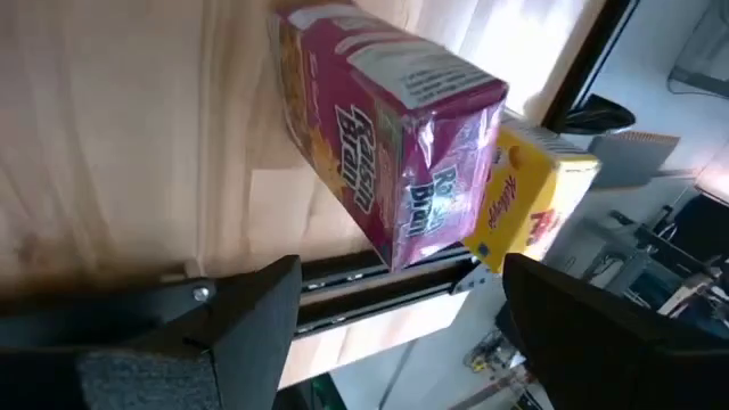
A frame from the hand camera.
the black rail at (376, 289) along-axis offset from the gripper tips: 21.7 cm
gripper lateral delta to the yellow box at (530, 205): right 6.7 cm
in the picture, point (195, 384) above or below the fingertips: below
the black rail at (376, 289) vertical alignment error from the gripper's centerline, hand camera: down 15.0 cm
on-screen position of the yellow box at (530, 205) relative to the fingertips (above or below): above
